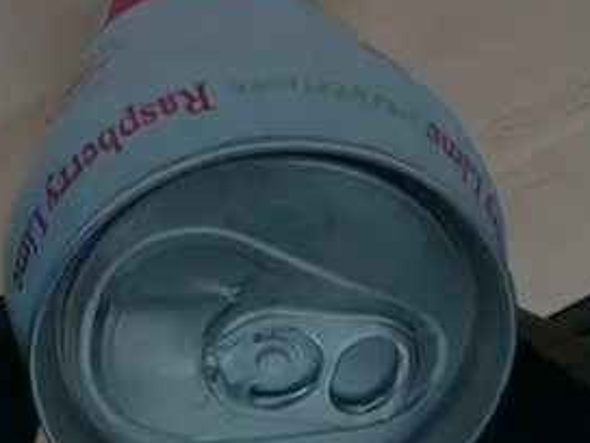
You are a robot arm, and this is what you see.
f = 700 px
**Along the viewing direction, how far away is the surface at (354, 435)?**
I'd estimate 88 millimetres.

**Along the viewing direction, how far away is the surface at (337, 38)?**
I'd estimate 91 millimetres.

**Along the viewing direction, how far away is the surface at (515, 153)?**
I'd estimate 210 millimetres.

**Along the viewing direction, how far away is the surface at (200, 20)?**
I'd estimate 92 millimetres.

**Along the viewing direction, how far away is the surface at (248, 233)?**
I'd estimate 76 millimetres.

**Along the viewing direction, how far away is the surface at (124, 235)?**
I'd estimate 73 millimetres.

